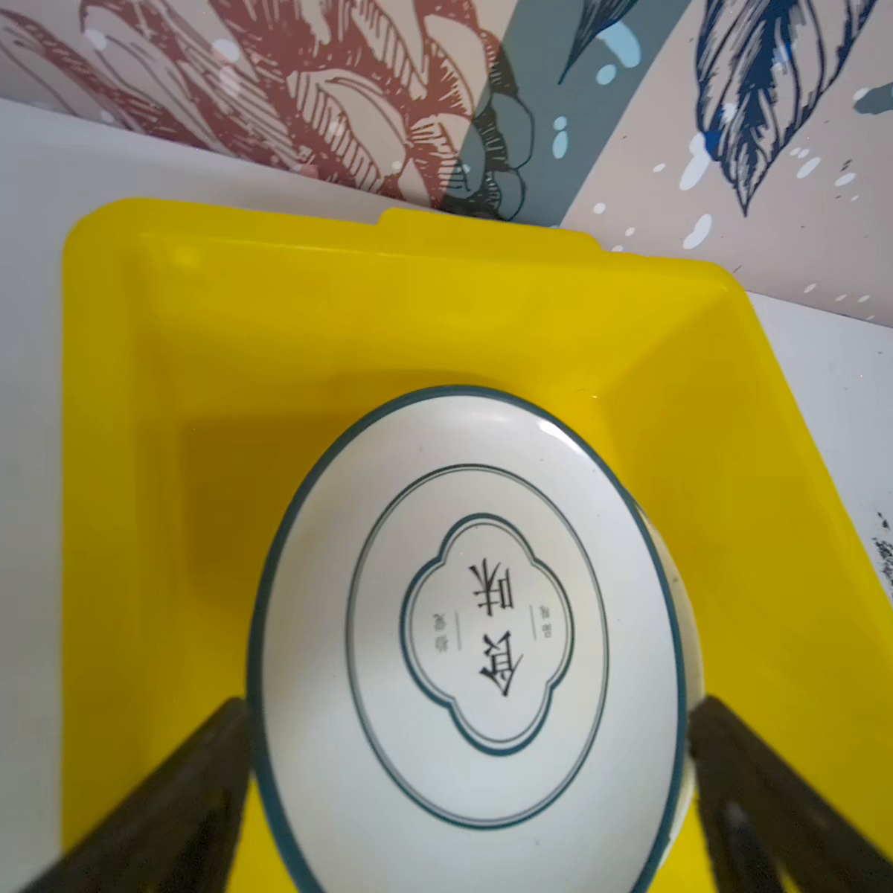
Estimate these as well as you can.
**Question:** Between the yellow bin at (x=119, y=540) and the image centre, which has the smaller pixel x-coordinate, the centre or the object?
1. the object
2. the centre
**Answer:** 1

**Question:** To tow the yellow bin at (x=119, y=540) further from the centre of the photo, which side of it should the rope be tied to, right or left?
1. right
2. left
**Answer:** 2

